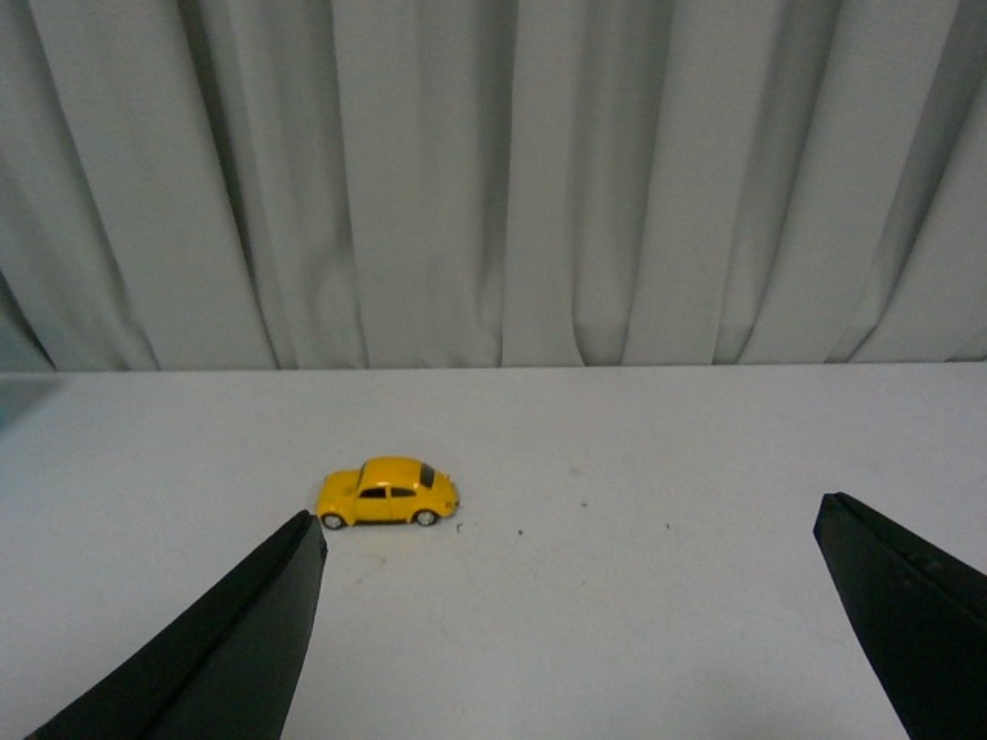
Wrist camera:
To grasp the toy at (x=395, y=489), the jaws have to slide left.
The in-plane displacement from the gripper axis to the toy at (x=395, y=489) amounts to 78 mm to the left and 214 mm down.
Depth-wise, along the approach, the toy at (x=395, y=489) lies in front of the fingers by 257 mm.
